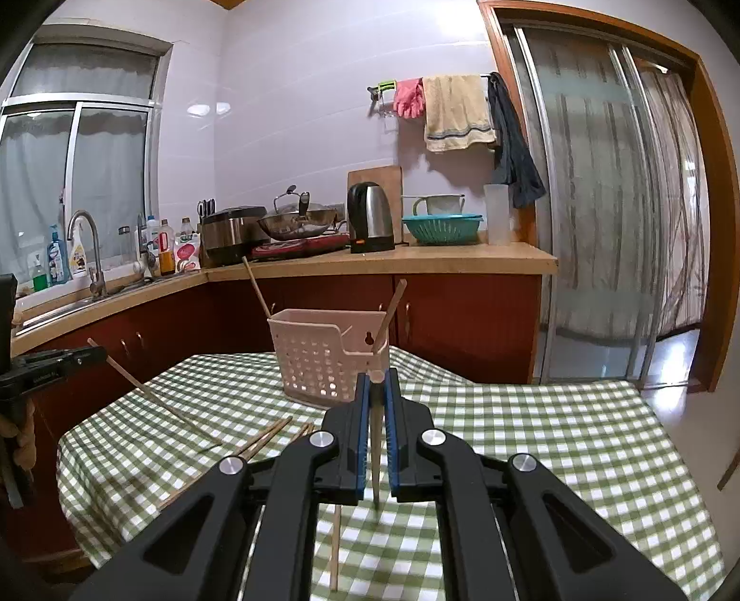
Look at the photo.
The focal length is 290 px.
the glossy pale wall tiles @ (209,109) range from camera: 1.41 m
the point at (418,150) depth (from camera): 1.15 m
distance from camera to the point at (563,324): 1.31 m
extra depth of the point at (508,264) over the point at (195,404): 0.16 m
